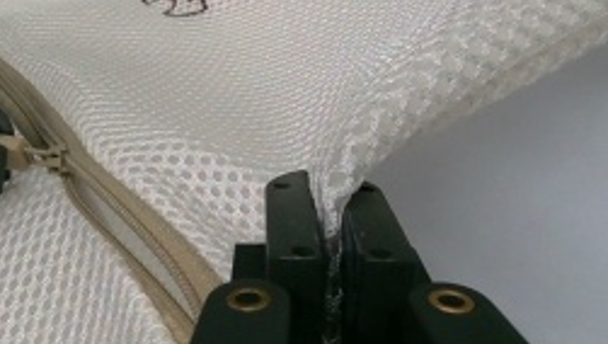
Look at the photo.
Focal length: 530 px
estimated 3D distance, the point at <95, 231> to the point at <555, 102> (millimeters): 154
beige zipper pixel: <112, 204>
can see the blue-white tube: no
